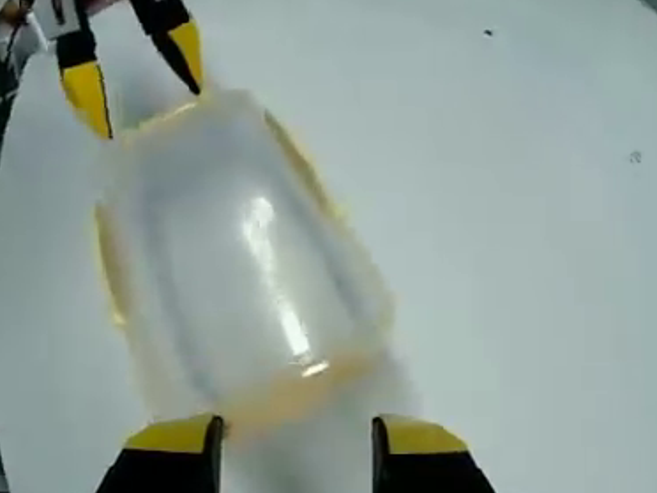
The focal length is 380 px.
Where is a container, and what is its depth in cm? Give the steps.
Position in the image: (239, 258)
Edges: (121, 328), (335, 204)
Span in the image = √((335 - 121)² + (328 - 204)²) = 247 px
Actual span ≈ 16.9 cm
Depth = focal length × actual span / span in the image = 380 × 16.9 / 247 = 26.0 cm
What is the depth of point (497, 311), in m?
0.200
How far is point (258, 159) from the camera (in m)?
0.281
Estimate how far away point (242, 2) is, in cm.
42.1
